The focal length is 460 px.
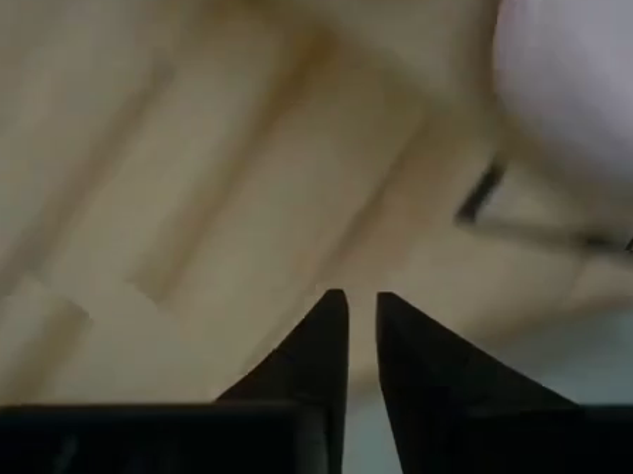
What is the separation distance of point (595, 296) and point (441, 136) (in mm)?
153

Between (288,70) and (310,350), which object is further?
(288,70)

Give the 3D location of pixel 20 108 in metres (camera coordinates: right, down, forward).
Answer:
(-0.177, -0.077, 0.274)

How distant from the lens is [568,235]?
0.991 feet

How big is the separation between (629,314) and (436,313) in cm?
12.5

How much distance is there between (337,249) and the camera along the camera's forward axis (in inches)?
11.58

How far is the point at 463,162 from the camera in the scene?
11.47 inches

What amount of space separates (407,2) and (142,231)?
0.704 ft

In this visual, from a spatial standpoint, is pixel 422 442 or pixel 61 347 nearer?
pixel 422 442

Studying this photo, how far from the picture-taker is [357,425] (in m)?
0.311

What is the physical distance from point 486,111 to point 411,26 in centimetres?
7.0

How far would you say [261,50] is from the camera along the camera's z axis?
0.906ft

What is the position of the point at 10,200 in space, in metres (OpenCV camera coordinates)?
(-0.188, -0.023, 0.281)

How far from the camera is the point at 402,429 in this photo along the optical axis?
83 millimetres

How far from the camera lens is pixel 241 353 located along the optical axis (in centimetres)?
30.0

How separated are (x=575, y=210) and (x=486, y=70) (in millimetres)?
109

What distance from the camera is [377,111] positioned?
285 mm

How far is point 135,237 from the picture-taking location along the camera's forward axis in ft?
0.941

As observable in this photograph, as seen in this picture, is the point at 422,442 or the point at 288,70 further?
the point at 288,70

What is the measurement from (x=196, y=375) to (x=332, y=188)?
5.93 inches

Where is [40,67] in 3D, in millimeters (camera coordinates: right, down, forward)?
(-164, -101, 271)
